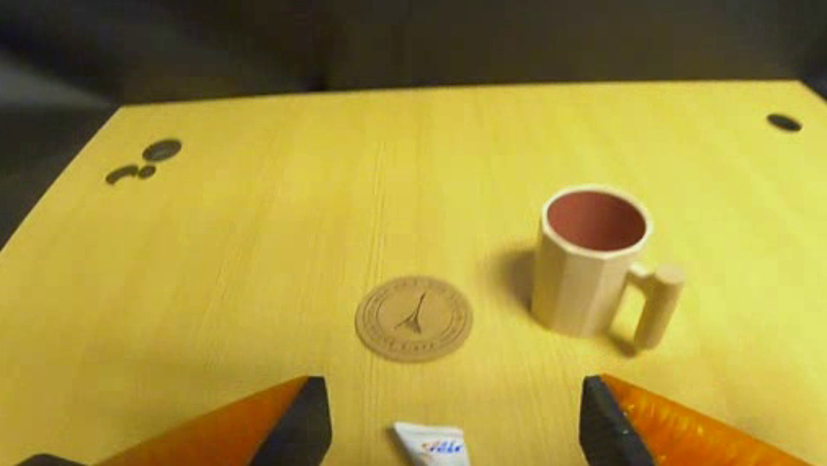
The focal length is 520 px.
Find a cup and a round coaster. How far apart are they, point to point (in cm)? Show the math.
Cup: at (590, 221), depth ≈ 38.3 cm
Round coaster: at (417, 311), depth ≈ 38.3 cm
Gap across the image ≈ 15.3 cm
Depth gap = 38.3 - 38.3 = 0.0 cm
Straight-line distance = √(gap across the image² + depth gap²) = √(15.3² + 0.0²) = 15.3 cm
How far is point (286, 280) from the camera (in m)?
0.405
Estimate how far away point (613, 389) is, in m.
0.131
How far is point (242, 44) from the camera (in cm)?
61.5
